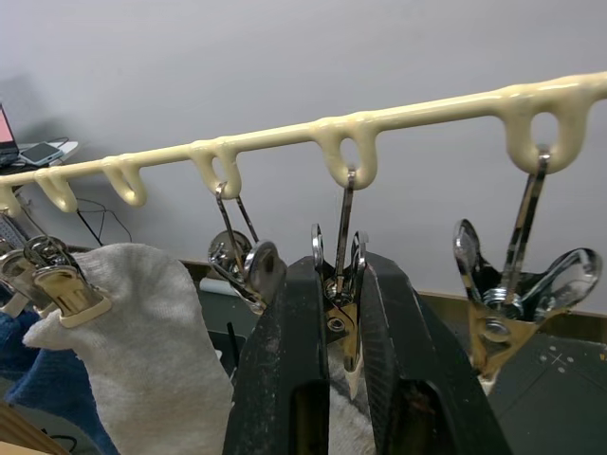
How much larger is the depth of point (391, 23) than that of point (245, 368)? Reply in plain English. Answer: Around 640 millimeters deeper.
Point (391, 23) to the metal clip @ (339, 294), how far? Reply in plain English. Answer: 739 millimeters
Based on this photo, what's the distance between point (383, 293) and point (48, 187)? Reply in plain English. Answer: Best guess: 159 millimeters.
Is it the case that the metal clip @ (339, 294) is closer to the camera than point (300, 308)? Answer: No.
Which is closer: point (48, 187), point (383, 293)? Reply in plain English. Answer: Point (383, 293) is in front.
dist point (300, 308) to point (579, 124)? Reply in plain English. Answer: Looks like 79 millimeters.
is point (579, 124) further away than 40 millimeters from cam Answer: Yes.
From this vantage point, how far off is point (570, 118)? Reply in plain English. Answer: Close to 87 millimeters.
